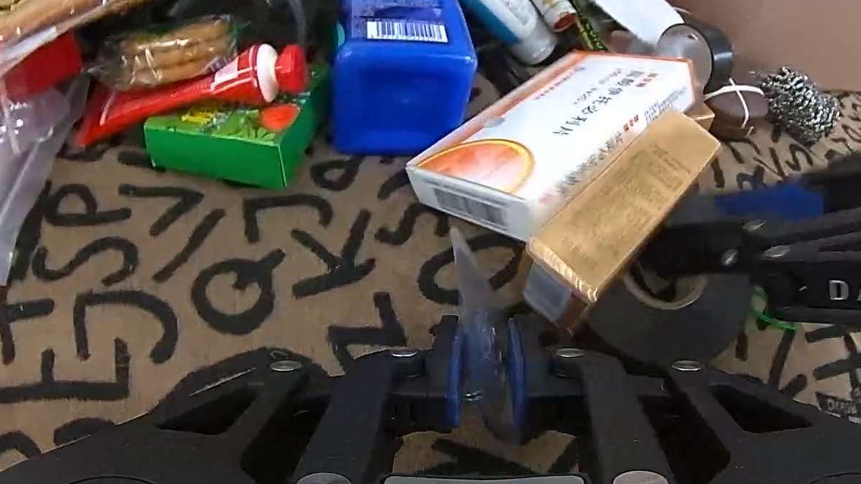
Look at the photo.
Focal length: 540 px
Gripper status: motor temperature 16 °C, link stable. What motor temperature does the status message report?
The reported motor temperature is 16 °C.

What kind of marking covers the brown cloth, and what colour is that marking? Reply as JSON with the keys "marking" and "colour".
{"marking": "letters", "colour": "black"}

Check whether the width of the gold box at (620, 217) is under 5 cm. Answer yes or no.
Yes

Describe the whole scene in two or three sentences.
A black gripper with blue-lined fingers holds a clear, pointed piece of plastic above a brown cloth. Beyond it is a clutter of items, including a white and orange box with Chinese text, a gold box, a green box, a blue container and a red tube. A metal scouring pad and black rolls sit towards the right.

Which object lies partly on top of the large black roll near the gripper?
The gold box

